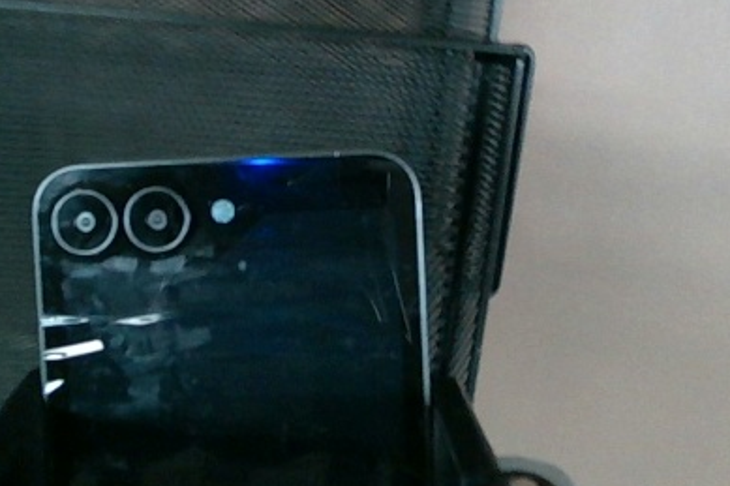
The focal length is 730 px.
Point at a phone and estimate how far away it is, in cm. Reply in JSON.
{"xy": [233, 314], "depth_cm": 14.7}
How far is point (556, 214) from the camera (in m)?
0.391
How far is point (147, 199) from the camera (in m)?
0.146
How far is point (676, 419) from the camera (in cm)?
41.7
